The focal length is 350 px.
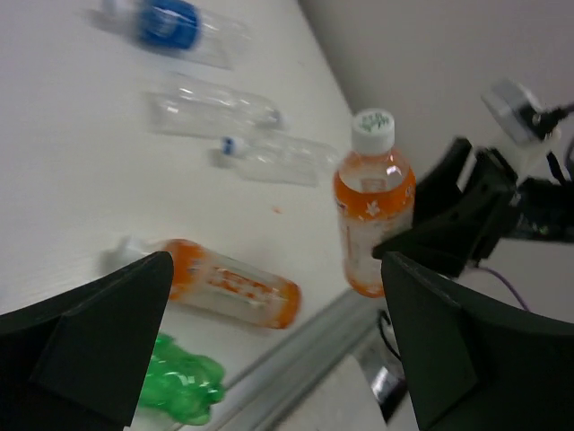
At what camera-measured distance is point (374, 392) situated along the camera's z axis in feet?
1.753

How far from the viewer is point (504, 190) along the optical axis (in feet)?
0.839

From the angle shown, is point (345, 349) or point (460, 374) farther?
point (345, 349)

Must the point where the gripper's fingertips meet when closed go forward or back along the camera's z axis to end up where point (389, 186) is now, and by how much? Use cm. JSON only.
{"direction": "forward", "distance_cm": 11.1}

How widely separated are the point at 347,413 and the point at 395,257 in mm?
437

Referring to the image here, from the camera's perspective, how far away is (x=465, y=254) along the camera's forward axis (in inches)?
11.78

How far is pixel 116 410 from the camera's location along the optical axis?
0.341ft

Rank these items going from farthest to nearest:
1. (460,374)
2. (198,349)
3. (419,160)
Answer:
(419,160)
(198,349)
(460,374)

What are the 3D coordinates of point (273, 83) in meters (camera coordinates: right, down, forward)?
(-0.028, -0.250, 0.641)

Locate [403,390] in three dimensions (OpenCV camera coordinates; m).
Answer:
(0.189, 0.282, 0.577)

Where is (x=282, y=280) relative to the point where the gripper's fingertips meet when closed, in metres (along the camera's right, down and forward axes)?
(-0.003, 0.056, 0.276)

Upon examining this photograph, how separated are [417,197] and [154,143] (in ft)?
1.044

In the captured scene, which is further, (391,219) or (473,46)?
(473,46)

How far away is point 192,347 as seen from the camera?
0.384 meters

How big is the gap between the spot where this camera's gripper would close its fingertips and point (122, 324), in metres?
0.064

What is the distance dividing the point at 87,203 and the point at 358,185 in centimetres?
28.0

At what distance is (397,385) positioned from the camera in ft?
1.870

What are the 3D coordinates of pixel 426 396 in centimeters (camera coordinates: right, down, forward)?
(4.1, 5.2, 10.3)

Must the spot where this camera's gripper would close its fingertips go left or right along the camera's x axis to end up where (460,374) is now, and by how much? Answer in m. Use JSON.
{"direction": "right", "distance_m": 0.046}

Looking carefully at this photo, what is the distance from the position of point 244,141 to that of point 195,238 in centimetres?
14.8

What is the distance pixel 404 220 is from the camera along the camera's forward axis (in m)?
0.291

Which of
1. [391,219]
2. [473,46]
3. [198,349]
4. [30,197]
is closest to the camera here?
[391,219]

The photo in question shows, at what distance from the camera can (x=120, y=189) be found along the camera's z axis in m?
0.390

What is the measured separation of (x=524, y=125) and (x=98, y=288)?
0.932ft

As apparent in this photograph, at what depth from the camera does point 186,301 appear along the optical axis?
363 millimetres

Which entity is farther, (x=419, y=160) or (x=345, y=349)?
(x=419, y=160)
